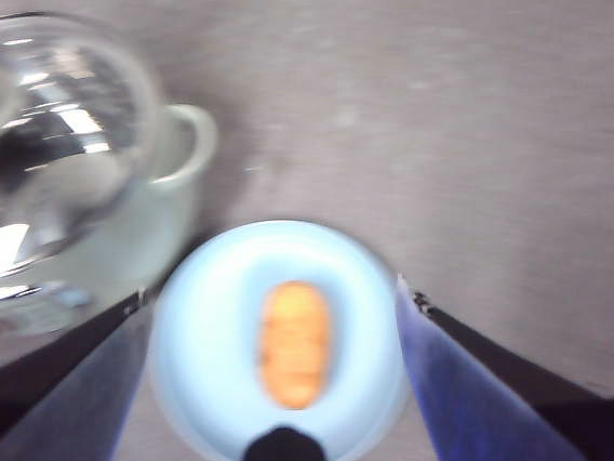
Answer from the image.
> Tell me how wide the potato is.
About 5.0 centimeters
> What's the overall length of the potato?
About 8.8 centimeters
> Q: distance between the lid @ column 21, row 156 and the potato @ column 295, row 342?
About 31.9 centimeters
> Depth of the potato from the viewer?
About 34.7 centimeters
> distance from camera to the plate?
About 40.2 centimeters
